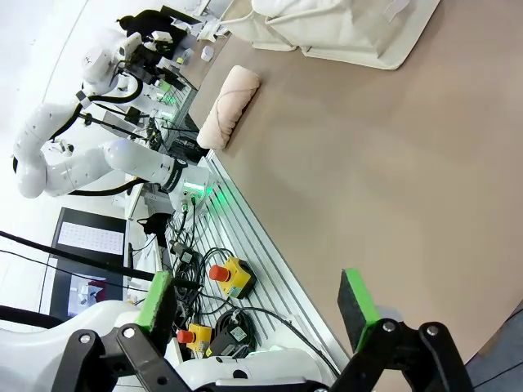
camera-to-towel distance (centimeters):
67
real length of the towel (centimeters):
22
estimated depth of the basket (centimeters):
34
